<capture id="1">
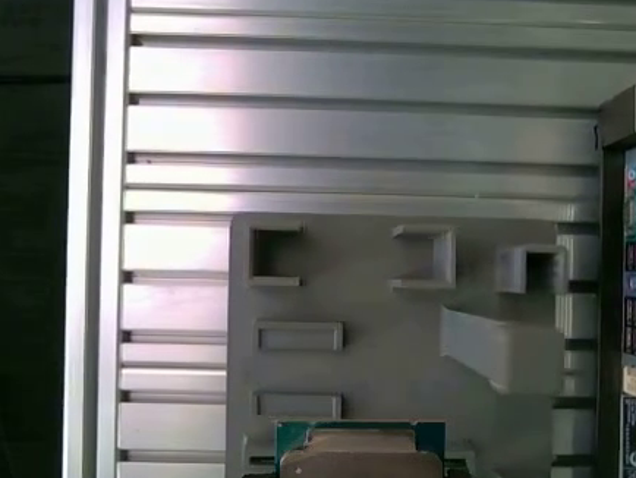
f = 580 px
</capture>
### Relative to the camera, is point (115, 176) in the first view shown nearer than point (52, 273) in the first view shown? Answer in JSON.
{"value": true}

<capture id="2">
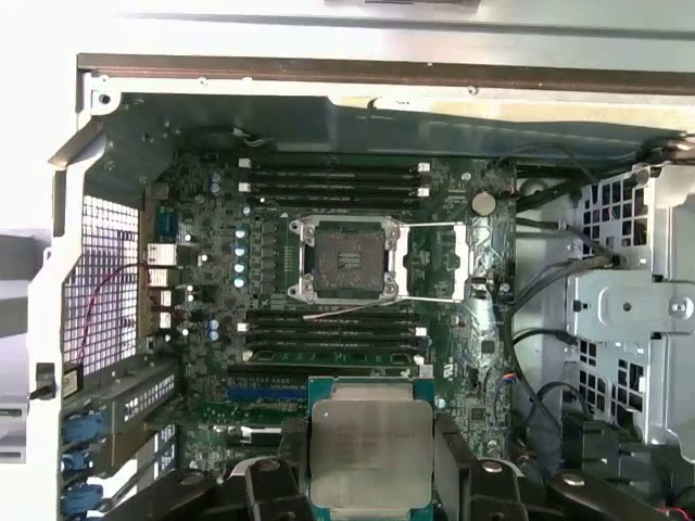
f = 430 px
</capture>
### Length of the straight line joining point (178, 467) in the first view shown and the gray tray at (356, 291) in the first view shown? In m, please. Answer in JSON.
{"value_m": 0.168}

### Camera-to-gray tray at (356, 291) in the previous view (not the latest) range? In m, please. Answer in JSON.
{"value_m": 0.384}

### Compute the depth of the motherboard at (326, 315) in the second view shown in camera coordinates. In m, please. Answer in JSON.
{"value_m": 0.365}

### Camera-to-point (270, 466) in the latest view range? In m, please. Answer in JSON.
{"value_m": 0.109}

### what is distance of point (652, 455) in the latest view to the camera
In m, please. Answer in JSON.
{"value_m": 0.294}

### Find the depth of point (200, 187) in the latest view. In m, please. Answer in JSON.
{"value_m": 0.367}

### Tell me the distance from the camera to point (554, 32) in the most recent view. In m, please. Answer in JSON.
{"value_m": 0.396}

